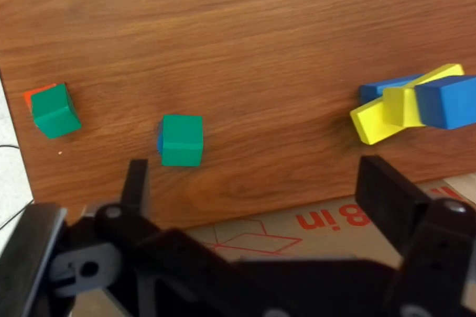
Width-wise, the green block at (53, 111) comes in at 31 millimetres.
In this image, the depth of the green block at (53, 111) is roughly 290 millimetres.
